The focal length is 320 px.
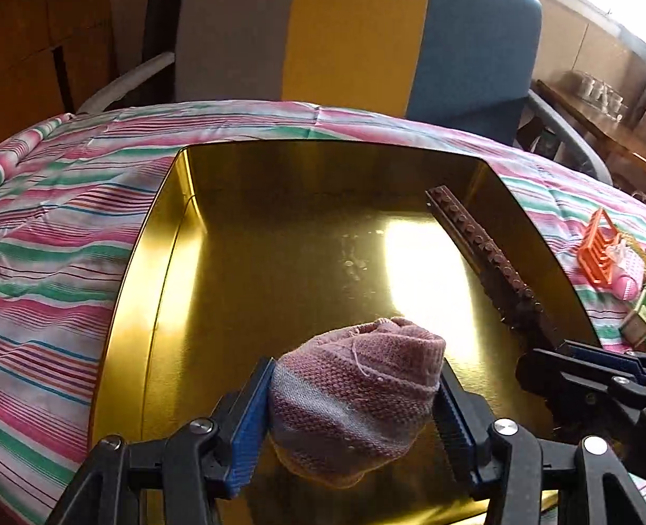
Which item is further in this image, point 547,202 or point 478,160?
point 547,202

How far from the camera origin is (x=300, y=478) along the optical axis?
5.42 inches

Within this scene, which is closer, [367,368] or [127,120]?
[367,368]

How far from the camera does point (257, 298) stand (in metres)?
0.21

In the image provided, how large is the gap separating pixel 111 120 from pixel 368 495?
22.78 inches

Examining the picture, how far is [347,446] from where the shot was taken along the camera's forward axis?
0.08m

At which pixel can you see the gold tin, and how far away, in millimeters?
[164,278], 212 millimeters

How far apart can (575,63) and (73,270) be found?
1629 millimetres

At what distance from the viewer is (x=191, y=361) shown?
0.577 ft

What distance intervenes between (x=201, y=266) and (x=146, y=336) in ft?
0.22

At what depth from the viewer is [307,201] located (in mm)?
275

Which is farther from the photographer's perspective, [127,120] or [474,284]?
[127,120]

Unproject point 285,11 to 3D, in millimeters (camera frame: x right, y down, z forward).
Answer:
(-124, -713, 713)

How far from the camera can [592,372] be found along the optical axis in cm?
8.3

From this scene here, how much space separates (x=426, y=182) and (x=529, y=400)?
0.20 m

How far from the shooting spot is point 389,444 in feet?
0.27

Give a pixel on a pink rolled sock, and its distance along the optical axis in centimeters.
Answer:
[359, 384], 8.9 centimeters

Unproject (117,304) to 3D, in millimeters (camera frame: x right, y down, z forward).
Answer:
(-104, 20, 139)

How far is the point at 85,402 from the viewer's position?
0.15m
